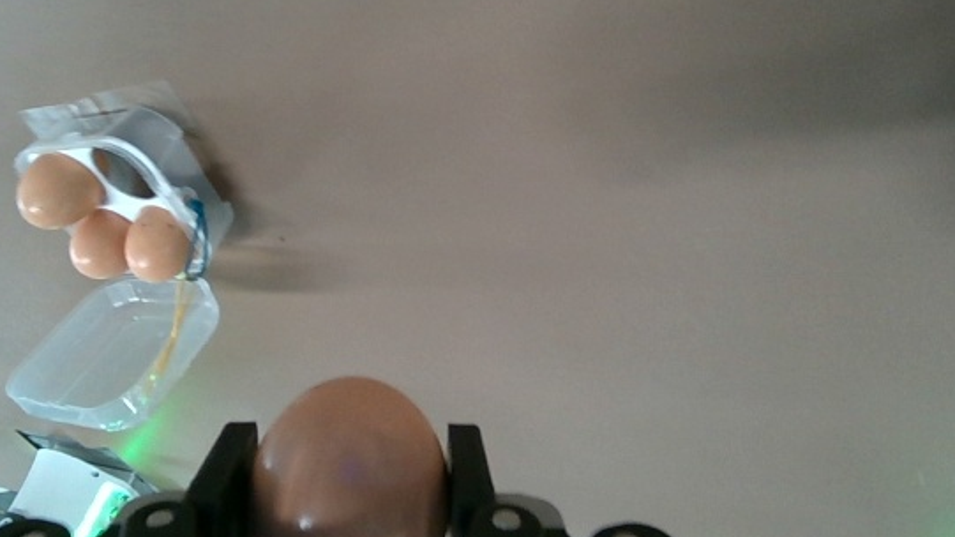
Is the brown egg seen at x=60, y=191 small enough across to fit a 6.1 centimetres opening? Reply YES or NO.
Answer: YES
i need the depth for the brown egg seen at x=60, y=191
No need to be exact.
Answer: 38 centimetres
